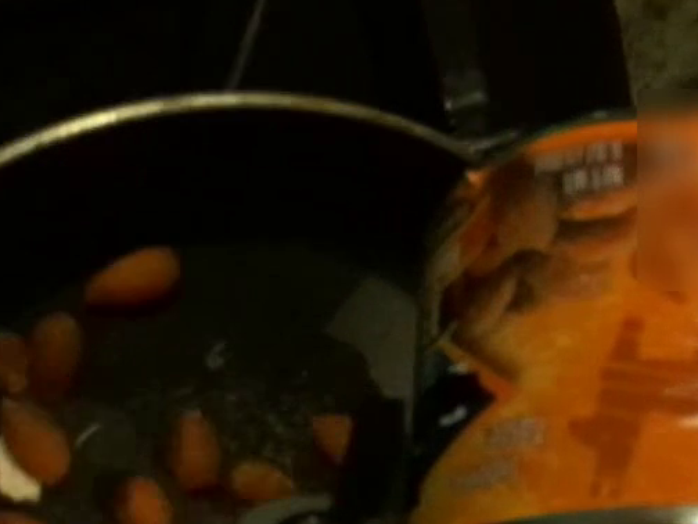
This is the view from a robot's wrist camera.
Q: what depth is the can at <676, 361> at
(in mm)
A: about 121mm
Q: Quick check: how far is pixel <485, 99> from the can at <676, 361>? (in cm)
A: about 18.1cm
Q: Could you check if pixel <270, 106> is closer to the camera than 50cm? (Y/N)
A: Y
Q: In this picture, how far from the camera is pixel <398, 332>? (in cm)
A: about 25.8cm
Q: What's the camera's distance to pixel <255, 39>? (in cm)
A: about 24.3cm
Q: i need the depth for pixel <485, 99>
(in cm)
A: about 29.2cm
